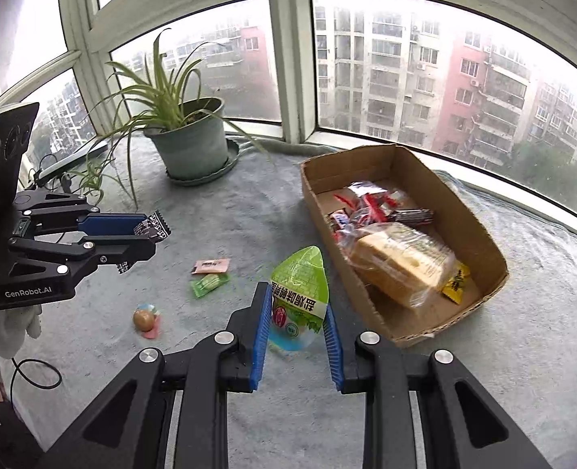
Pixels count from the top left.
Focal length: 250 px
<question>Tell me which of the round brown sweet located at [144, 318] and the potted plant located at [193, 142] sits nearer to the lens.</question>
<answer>round brown sweet</answer>
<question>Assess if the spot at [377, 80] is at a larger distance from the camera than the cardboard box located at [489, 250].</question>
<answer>yes</answer>
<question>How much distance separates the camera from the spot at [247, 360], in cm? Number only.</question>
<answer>7.3</answer>
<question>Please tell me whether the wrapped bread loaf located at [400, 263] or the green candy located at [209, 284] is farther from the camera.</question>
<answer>green candy</answer>
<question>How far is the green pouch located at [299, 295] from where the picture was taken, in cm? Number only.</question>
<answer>10.7</answer>
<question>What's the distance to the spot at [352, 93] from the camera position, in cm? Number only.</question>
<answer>37.9</answer>
